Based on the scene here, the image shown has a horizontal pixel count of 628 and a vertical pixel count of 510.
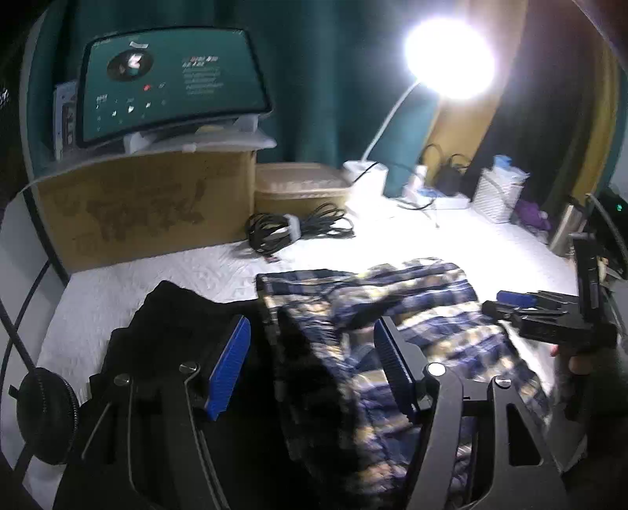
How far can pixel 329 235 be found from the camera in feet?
1.107

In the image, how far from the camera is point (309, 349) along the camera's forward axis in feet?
0.416

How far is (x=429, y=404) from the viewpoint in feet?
0.199

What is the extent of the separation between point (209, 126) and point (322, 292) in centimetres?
20.2

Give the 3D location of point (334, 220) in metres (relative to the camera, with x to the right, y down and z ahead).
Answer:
(0.031, -0.057, 0.346)

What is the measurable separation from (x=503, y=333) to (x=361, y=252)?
21.1 cm

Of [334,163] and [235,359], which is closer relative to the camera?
[235,359]

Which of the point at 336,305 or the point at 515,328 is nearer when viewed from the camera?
the point at 336,305

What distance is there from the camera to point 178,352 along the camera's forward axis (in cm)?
15.4

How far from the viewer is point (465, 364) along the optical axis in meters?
0.150

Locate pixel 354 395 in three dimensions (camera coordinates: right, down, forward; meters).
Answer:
(0.020, 0.065, 0.102)

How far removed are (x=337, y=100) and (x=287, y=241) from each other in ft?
0.800

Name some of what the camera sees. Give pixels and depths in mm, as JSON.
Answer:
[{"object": "dark garment", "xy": [169, 337], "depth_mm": 158}, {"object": "cardboard box", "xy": [145, 204], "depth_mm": 208}, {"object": "tablet", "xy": [169, 82], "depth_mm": 179}]

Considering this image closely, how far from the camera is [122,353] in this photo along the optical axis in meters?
0.138

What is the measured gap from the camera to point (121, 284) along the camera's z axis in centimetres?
21.1

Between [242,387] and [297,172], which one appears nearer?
[242,387]

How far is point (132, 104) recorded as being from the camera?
157 mm

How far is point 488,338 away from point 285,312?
0.199m
